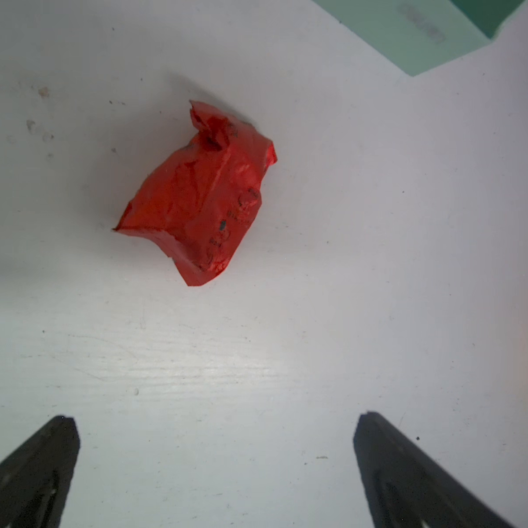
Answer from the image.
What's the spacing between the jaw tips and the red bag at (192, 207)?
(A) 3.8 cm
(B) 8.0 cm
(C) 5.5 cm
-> B
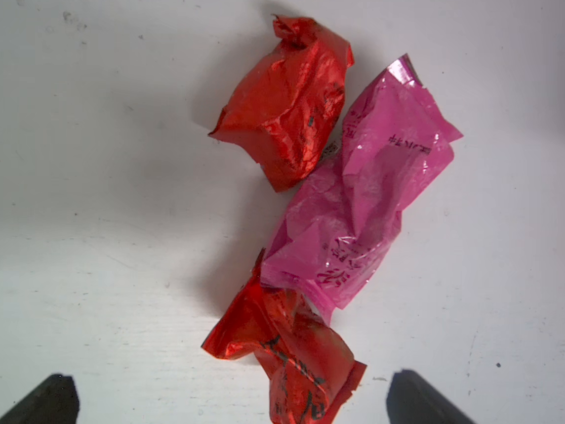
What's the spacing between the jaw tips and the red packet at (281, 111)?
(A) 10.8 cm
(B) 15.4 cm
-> A
